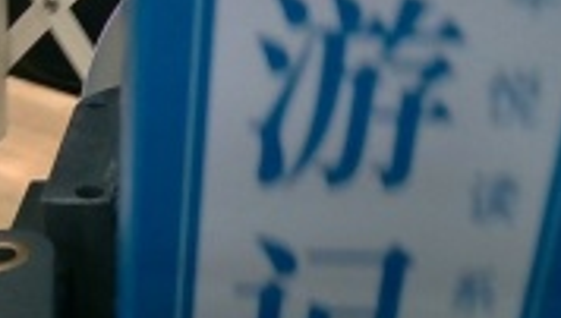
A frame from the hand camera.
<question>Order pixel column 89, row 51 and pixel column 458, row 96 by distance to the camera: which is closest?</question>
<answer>Pixel column 458, row 96</answer>
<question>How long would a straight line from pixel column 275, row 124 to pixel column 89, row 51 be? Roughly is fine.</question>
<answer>About 29 cm</answer>
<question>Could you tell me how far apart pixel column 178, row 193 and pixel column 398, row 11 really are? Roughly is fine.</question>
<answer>About 2 cm</answer>
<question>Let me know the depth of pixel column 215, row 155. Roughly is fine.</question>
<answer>About 5 cm</answer>
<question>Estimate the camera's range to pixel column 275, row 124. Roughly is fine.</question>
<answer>About 5 cm</answer>
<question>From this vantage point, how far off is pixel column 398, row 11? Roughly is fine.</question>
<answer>About 5 cm</answer>
